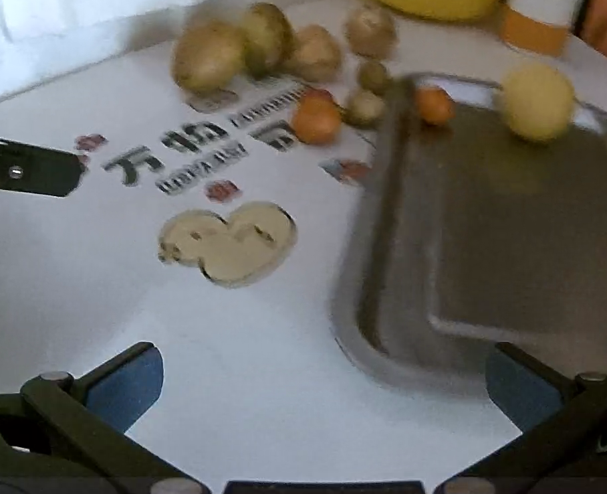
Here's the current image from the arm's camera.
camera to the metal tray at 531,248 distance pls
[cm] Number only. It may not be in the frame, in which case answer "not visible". 25.7
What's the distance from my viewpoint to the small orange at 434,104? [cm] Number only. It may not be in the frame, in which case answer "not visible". 33.9
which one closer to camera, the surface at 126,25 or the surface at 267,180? surface at 267,180
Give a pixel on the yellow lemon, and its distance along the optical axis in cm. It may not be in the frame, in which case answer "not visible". 537,99, 31.2 cm
